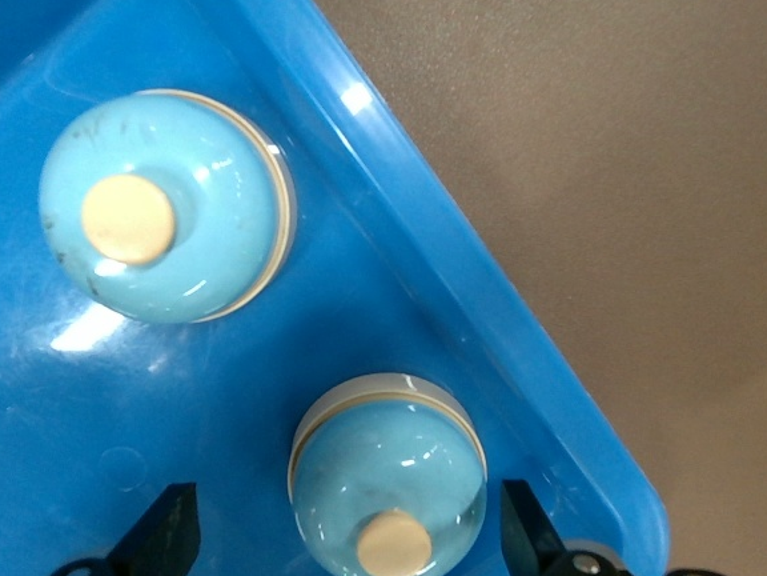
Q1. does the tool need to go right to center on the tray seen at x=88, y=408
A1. no

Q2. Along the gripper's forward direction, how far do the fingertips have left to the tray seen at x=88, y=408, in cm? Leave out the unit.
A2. 0.9

